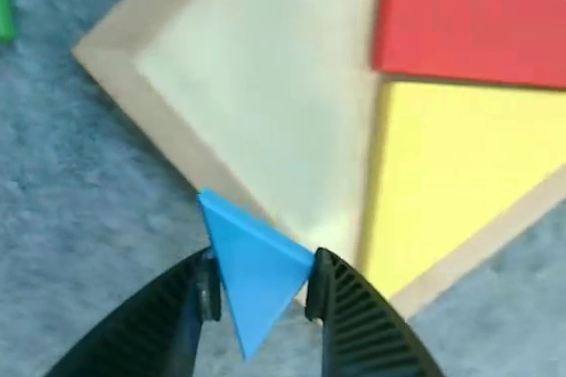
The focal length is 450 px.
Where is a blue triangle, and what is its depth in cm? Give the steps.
Position in the image: (265, 267)
Edges: (221, 276), (309, 250)
Apparent size = √((309 − 221)² + (276 − 250)²) = 92 px
Actual size ≈ 2.3 cm
Depth = focal length × actual size / apparent size = 450 × 2.3 / 92 = 11.2 cm
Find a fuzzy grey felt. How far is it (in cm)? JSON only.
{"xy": [55, 210], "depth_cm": 13.8}
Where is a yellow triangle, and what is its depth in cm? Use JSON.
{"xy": [461, 150], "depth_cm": 12.4}
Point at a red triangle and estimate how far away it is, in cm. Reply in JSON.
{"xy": [473, 6], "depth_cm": 11.8}
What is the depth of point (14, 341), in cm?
14.6
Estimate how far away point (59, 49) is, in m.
0.130
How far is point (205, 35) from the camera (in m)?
0.126
